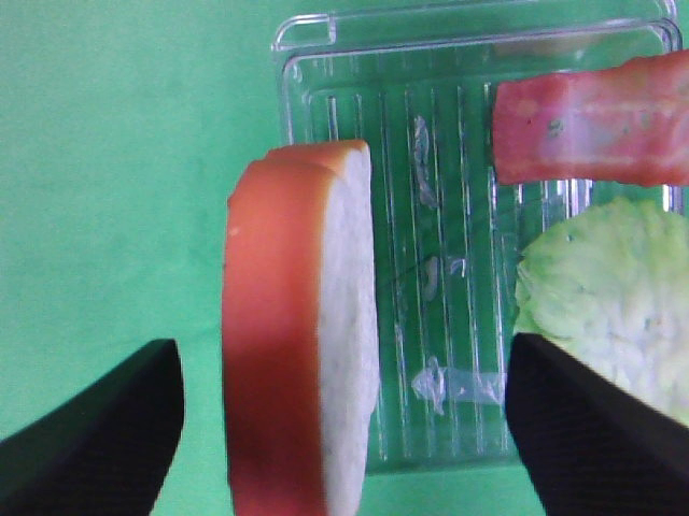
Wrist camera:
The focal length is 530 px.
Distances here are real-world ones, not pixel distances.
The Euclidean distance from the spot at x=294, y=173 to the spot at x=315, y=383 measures 4 centimeters.
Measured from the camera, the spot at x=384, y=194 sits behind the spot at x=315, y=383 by 13 centimeters.
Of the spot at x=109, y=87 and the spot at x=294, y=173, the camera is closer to the spot at x=294, y=173.
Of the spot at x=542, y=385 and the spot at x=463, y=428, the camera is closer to the spot at x=542, y=385.
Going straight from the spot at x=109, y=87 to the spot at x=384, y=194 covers 12 centimeters.
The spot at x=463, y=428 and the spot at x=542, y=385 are 15 centimeters apart.
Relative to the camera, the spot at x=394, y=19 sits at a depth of 22 centimeters.
